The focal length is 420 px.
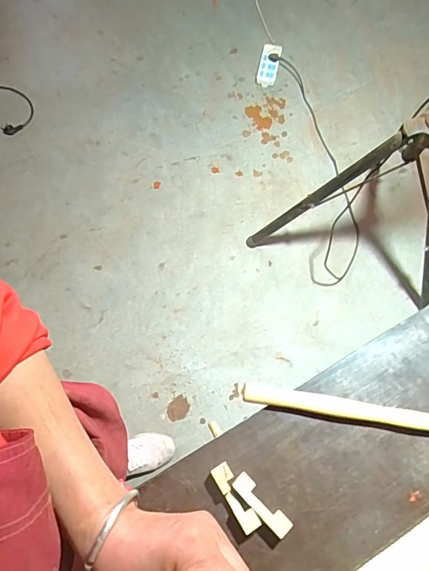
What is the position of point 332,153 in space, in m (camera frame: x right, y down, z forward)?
(0.457, -0.508, 1.604)

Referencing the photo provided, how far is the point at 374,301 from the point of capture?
1.380 metres

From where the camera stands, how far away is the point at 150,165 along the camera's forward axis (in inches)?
59.73

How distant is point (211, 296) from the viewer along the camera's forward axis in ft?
4.568

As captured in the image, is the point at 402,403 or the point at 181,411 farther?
the point at 181,411

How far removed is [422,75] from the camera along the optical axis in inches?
65.27

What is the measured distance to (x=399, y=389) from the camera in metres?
0.558

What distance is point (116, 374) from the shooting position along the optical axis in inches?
51.53

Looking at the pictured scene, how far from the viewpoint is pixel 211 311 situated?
4.523 ft

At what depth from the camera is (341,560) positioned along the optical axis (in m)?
0.495

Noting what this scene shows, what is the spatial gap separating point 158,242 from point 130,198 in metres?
0.200

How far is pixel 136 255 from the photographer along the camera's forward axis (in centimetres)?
144.4

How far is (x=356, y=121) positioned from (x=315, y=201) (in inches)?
24.43

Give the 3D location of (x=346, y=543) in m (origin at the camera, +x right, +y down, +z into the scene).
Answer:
(0.159, 0.311, 0.501)

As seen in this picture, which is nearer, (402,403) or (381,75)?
(402,403)

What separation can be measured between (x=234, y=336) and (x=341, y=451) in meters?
0.832

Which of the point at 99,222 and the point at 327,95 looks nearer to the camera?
the point at 99,222

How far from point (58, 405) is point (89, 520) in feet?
0.297

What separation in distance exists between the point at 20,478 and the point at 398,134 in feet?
3.272

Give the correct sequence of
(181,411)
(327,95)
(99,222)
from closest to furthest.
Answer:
(181,411) < (99,222) < (327,95)

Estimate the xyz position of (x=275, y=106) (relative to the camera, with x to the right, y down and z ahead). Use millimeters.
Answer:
(238, -701, 1627)

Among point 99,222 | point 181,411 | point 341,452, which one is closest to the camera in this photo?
point 341,452

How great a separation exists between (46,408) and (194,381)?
1.000 meters
